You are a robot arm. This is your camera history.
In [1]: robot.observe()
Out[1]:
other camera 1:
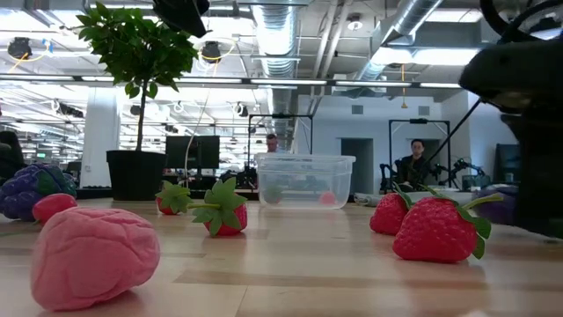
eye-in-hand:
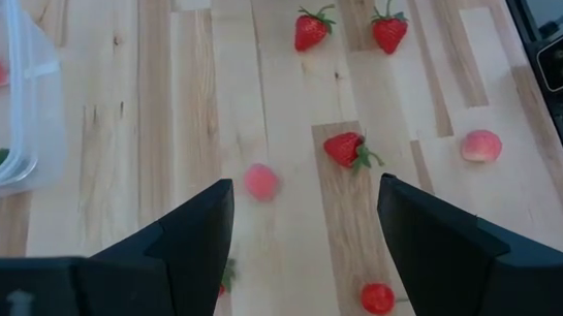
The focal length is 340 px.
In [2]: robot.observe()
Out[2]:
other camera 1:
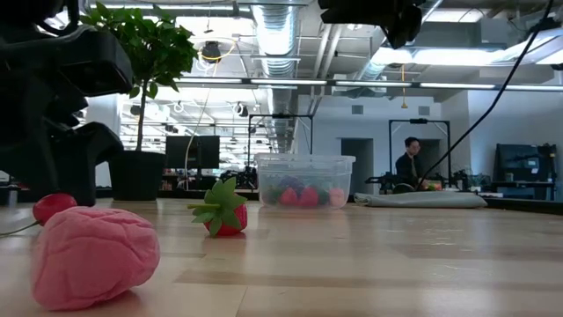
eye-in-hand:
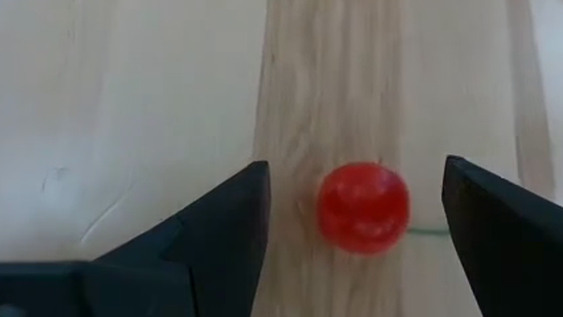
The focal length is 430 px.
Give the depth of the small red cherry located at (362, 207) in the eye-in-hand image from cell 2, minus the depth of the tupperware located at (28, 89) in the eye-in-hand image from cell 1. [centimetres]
-14.3 centimeters
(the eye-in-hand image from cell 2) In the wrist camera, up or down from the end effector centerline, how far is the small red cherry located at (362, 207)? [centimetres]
0.7 centimeters down
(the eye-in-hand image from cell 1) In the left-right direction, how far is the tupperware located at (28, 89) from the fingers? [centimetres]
19.7 centimeters left
